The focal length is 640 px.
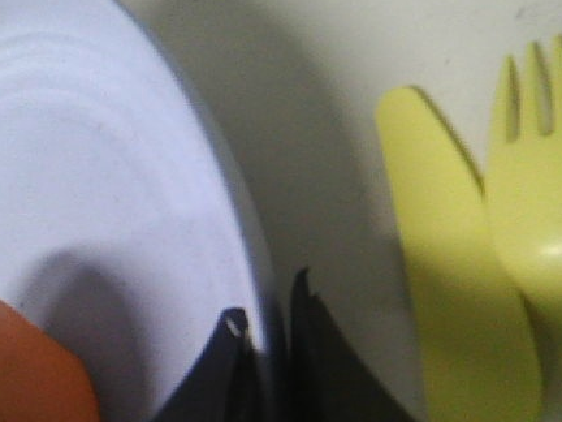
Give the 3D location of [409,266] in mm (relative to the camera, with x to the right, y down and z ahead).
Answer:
(26, 11, 132)

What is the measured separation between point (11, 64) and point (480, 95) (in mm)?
132

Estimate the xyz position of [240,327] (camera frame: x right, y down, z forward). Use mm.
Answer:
(-7, 19, 104)

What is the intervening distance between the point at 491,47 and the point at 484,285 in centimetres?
4.9

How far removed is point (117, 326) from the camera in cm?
16.1

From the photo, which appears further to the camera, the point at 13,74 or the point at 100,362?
the point at 13,74

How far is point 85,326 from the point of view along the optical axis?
0.168m

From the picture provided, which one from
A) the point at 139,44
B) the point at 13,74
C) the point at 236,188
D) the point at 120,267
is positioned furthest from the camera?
the point at 13,74

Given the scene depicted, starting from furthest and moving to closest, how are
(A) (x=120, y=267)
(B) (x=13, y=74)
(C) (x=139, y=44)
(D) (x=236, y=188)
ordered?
(B) (x=13, y=74) > (A) (x=120, y=267) > (C) (x=139, y=44) > (D) (x=236, y=188)

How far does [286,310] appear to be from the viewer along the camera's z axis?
0.152 metres

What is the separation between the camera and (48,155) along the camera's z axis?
0.182 m

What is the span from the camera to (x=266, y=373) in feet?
0.324

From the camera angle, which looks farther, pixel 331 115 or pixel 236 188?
pixel 331 115

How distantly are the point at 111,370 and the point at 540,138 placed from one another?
113mm

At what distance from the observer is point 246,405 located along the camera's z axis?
0.296 ft

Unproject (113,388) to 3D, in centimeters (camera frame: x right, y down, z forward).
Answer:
(-4.1, 4.4, 16.0)

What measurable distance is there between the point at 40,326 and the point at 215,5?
0.348 feet

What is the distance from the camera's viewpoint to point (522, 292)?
0.117 meters

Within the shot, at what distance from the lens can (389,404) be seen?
82 millimetres

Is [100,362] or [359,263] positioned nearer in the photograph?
[359,263]

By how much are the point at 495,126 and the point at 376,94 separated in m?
0.033

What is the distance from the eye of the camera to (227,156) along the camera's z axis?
0.368ft

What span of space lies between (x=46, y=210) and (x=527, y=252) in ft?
0.427
